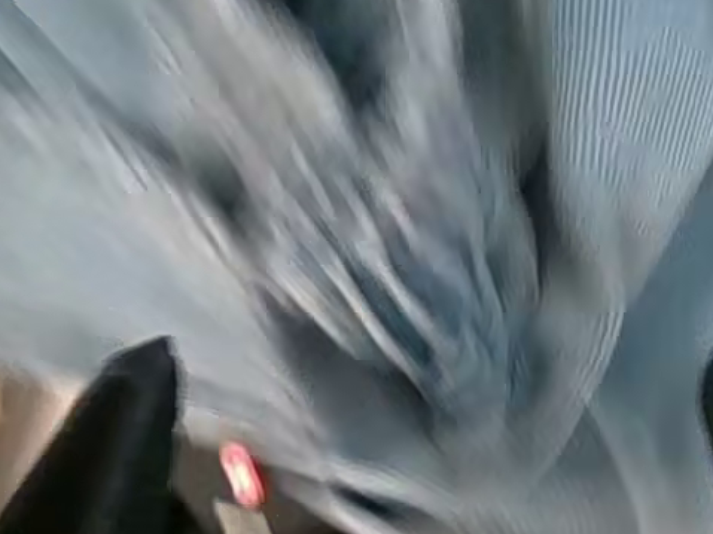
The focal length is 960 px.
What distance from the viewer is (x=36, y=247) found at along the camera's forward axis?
25.0 cm

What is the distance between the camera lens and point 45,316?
259 mm

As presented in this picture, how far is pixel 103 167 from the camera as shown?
0.23 metres

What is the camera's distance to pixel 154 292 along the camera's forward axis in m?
0.24

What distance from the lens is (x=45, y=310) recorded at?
259mm

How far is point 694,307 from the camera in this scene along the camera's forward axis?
19.7cm

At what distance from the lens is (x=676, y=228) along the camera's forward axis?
0.19m

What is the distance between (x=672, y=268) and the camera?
19.5 centimetres
